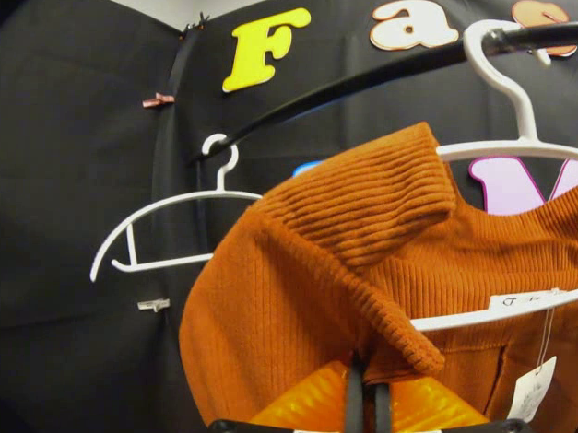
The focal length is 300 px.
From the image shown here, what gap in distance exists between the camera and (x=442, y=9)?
567 millimetres

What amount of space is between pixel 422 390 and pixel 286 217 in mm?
95

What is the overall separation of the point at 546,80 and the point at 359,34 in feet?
1.757

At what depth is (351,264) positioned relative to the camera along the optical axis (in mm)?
101

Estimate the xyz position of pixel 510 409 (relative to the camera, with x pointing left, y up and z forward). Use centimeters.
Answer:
(-14.8, -16.7, 12.4)

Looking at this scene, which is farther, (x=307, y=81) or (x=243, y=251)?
(x=307, y=81)

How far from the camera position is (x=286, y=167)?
748mm

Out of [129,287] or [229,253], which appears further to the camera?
[129,287]

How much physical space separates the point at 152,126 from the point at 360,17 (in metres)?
0.788

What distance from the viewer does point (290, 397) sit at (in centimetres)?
9.1

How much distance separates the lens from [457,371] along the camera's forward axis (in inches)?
5.71

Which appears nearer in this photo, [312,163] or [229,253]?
[229,253]

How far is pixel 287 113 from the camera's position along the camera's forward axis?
0.288 meters

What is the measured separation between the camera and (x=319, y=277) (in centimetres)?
10.9

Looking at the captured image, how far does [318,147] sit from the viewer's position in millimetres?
716

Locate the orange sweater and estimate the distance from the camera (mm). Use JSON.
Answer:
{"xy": [333, 289], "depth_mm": 107}

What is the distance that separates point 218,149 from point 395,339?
0.405 meters

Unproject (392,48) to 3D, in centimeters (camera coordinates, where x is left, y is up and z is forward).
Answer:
(-24.3, 52.5, 64.4)
